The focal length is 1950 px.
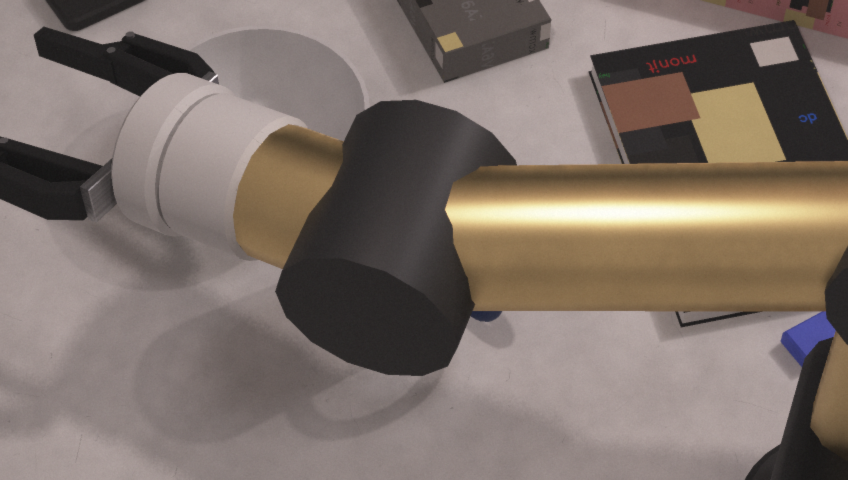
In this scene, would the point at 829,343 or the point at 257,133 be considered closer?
the point at 257,133

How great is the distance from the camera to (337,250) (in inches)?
32.42

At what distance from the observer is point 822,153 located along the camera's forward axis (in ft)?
3.962

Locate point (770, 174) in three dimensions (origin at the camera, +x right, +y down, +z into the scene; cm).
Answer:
(14.7, -2.8, 82.5)

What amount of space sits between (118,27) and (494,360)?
355 mm

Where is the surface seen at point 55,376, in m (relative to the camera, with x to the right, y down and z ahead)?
(-0.214, 0.079, 1.132)

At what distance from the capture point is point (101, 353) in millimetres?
1142

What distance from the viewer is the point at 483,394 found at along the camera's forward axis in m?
1.126

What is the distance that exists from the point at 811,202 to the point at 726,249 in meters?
0.040

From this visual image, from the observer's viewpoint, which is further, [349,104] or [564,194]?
[349,104]

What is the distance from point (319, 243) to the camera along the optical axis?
2.727 ft

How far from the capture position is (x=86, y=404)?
3.680 ft

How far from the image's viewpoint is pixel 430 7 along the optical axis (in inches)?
49.59

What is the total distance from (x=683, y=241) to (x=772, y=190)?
43 mm

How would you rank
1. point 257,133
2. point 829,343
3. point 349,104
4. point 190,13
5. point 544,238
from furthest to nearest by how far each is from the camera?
point 190,13 > point 349,104 > point 829,343 > point 257,133 > point 544,238

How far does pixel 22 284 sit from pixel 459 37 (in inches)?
12.43

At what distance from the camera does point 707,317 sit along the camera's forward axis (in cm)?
115.4

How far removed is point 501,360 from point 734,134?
0.708ft

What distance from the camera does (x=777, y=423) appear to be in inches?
43.91

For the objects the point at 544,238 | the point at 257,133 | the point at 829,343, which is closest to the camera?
the point at 544,238

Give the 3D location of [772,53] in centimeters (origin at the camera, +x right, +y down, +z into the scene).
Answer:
(22.5, -12.0, 125.5)

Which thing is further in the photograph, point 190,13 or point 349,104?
point 190,13

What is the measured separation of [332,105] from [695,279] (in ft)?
1.469
